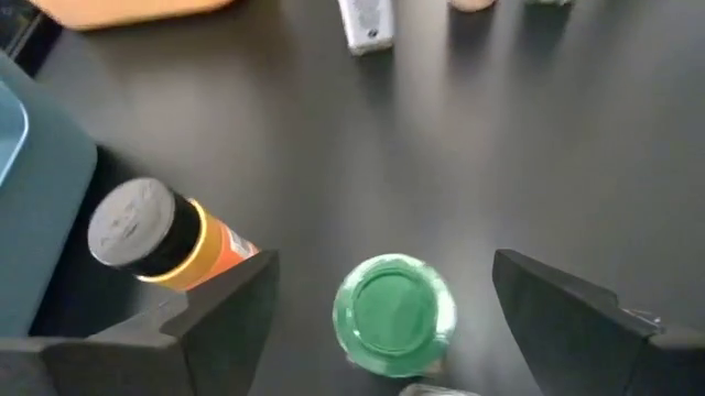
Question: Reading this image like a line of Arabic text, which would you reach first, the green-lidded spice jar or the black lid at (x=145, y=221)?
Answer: The green-lidded spice jar

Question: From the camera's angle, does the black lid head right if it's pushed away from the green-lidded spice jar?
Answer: No

